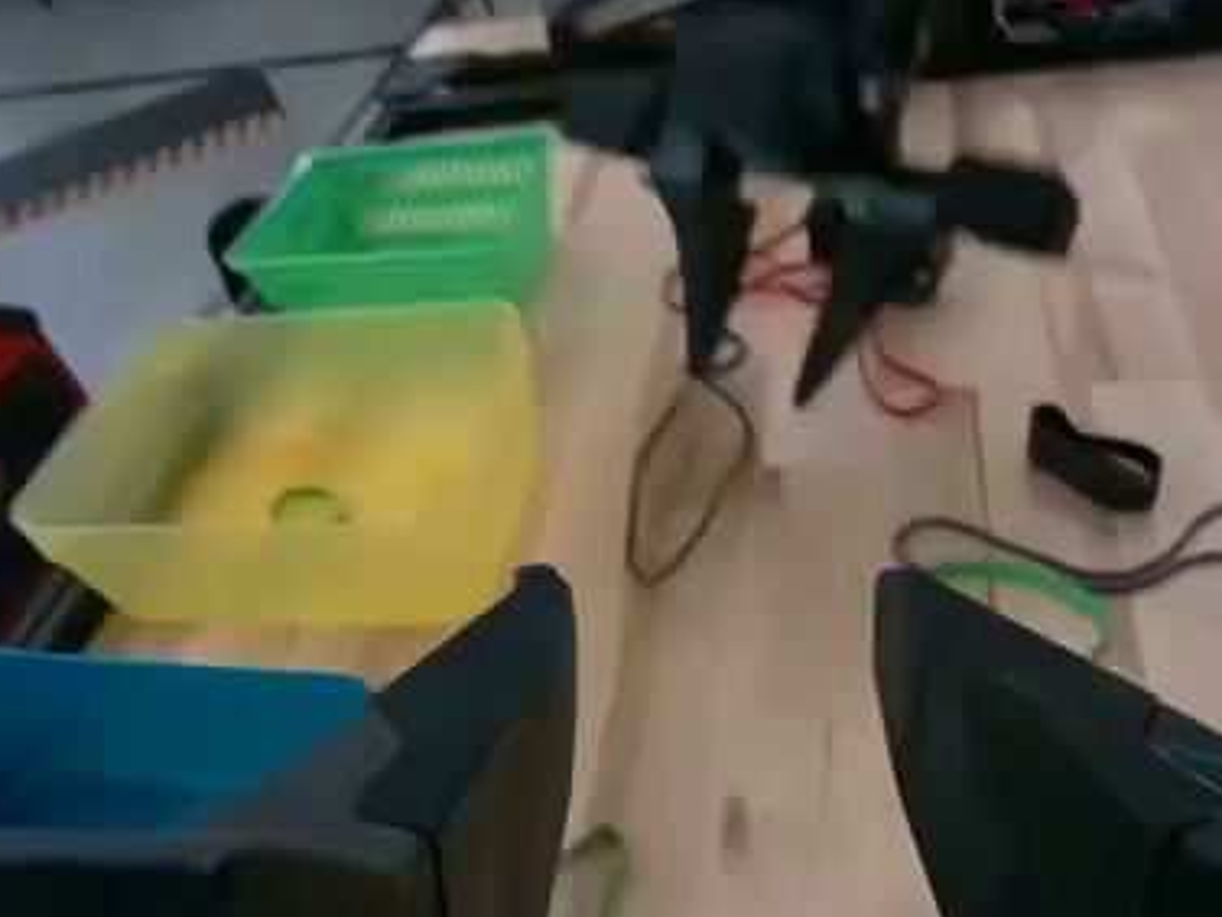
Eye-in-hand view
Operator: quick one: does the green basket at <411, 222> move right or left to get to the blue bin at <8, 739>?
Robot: left
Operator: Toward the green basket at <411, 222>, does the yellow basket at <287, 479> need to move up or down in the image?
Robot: up
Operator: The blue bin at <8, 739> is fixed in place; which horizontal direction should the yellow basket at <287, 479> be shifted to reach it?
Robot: left
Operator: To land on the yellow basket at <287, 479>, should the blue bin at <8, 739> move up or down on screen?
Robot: up
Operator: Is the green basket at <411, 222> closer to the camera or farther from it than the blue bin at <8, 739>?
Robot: farther
